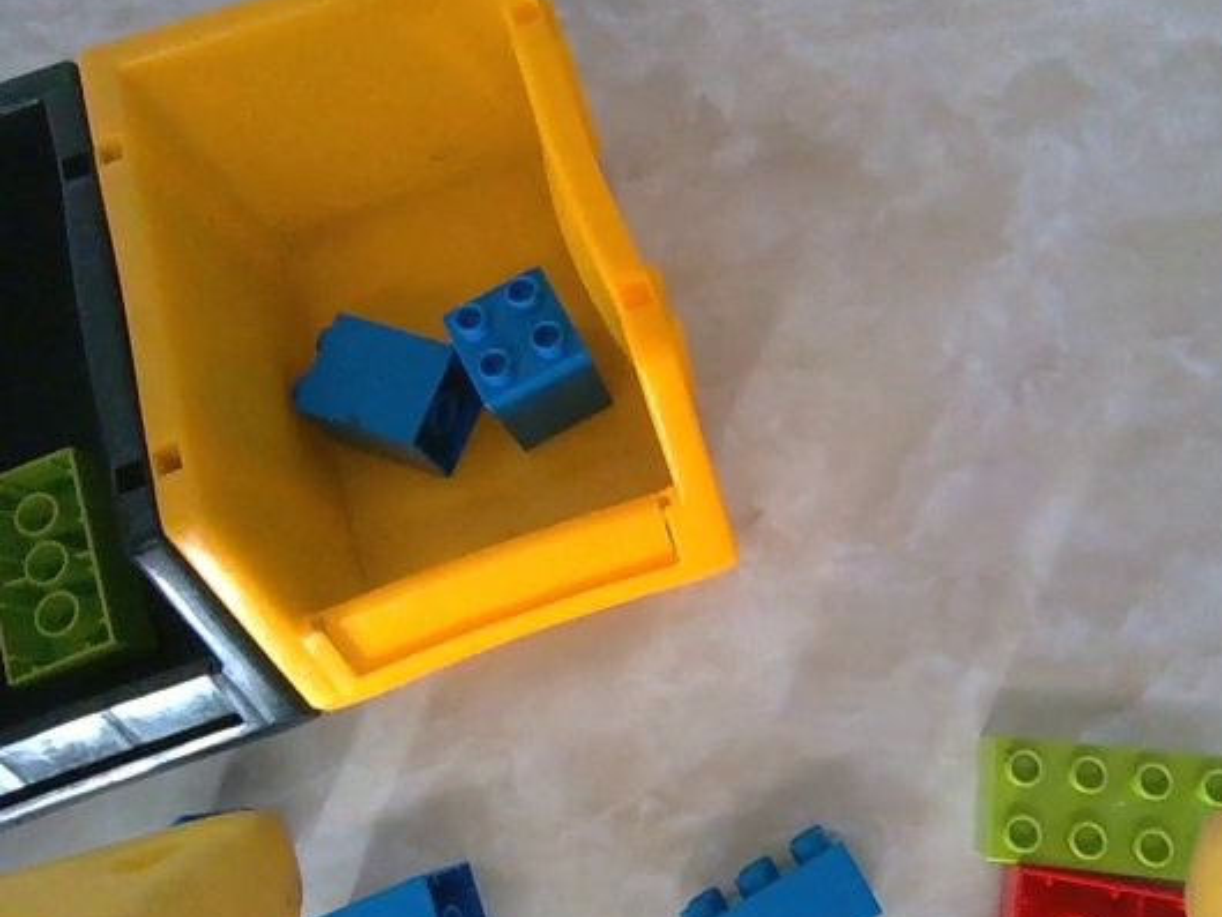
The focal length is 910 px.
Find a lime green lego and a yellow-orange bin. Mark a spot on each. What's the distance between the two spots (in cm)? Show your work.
Lime green lego: pixel (1091, 807), depth: about 23.0 cm
Yellow-orange bin: pixel (361, 142), depth: about 28.4 cm
Gap across the image: about 28.3 cm
Depth gap = 28.4 - 23.0 = 5.4 cm
Total distance = sqrt(gap across the image^2 + depth gap^2) = sqrt(28.3^2 + 5.4^2) = 28.8 cm
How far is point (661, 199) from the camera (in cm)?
30.6
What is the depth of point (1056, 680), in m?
0.258
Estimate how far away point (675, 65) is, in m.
0.320
